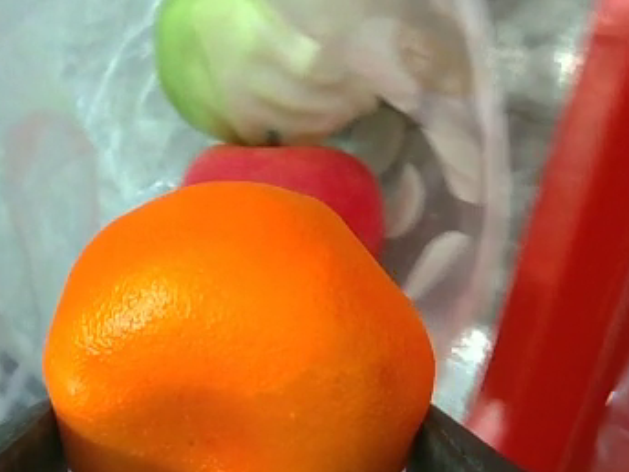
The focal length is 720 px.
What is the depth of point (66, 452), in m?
0.132
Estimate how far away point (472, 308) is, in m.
0.288
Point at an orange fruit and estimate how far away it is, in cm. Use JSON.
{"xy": [240, 364], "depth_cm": 11.5}
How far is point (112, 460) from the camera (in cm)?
12.3
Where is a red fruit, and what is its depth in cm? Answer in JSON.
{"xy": [330, 176], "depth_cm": 24.2}
